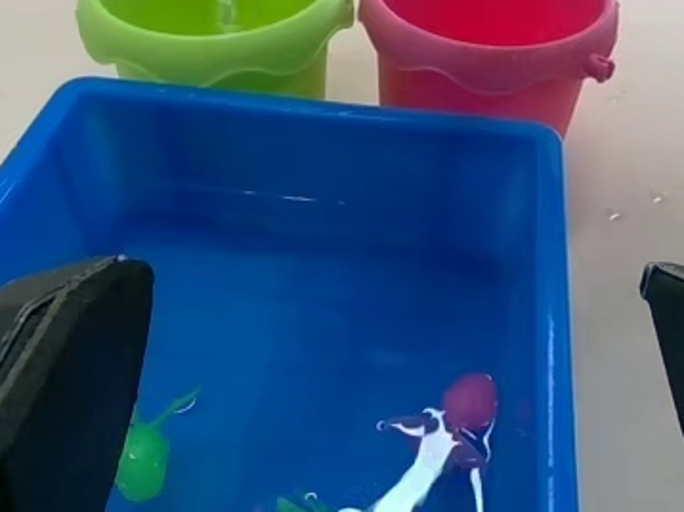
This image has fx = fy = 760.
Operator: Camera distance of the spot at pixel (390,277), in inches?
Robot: 12.4 inches.
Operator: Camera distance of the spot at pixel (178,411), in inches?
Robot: 10.6 inches.
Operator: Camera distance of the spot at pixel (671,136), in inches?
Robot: 15.9 inches.
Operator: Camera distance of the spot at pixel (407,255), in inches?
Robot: 12.5 inches.
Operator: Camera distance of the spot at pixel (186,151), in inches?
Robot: 12.3 inches.
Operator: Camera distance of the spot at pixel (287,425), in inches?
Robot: 10.3 inches.
